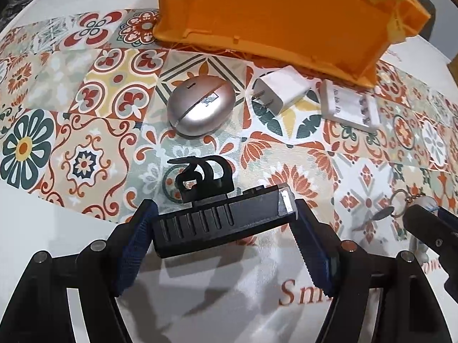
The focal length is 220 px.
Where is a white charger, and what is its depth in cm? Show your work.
Pixel: (280, 89)
Endpoints: (265, 74), (294, 103)
Apparent span = sqrt((294 - 265)^2 + (103 - 74)^2) = 41 px
Real span: about 3.9 cm
Depth = focal length * real span / apparent span = 220 * 3.9 / 41 = 20.9 cm
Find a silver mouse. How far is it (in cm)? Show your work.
Pixel: (200, 103)
Endpoints: (168, 117), (234, 91)
Apparent span = sqrt((234 - 168)^2 + (117 - 91)^2) = 71 px
Real span: about 6.0 cm
Depth = focal length * real span / apparent span = 220 * 6.0 / 71 = 18.6 cm
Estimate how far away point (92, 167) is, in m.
0.17
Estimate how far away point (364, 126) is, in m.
0.21
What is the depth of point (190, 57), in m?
0.23
